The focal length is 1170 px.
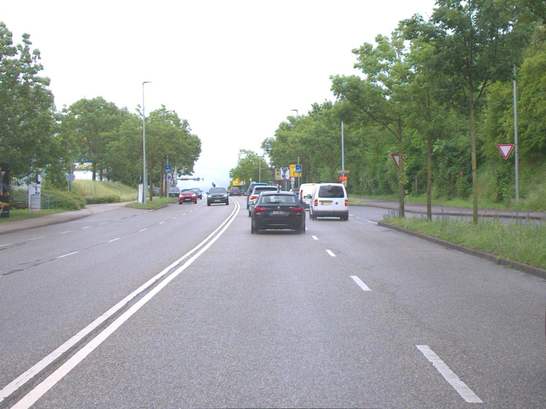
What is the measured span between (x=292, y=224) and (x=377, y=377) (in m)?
29.2

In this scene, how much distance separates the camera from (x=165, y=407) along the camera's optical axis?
26.8ft

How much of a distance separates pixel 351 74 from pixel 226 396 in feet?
131

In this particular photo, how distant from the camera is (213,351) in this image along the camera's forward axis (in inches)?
427

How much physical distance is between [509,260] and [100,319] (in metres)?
12.7

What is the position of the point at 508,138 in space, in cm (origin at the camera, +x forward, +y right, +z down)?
(6238, 1258, -352)

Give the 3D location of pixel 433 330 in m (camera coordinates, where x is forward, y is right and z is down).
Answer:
(12.48, 1.71, 1.33)

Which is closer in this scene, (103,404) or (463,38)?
(103,404)

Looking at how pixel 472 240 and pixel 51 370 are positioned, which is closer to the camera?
pixel 51 370

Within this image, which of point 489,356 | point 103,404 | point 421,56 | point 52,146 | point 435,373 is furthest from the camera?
point 52,146

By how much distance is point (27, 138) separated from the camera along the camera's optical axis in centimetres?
6108

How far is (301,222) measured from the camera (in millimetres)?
38539

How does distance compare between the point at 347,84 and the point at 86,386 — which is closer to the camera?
the point at 86,386

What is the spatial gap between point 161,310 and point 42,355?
3.70 meters

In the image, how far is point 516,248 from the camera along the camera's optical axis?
958 inches

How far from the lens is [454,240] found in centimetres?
3169

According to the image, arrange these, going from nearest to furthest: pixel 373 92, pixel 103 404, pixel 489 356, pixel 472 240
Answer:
pixel 103 404 < pixel 489 356 < pixel 472 240 < pixel 373 92

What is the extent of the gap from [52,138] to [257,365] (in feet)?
168

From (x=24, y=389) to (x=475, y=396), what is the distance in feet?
11.1

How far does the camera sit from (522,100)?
199 feet

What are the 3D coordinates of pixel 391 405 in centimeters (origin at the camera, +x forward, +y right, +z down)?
(820, 83, 140)

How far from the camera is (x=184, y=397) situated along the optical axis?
851 centimetres

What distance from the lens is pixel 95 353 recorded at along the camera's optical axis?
34.8ft
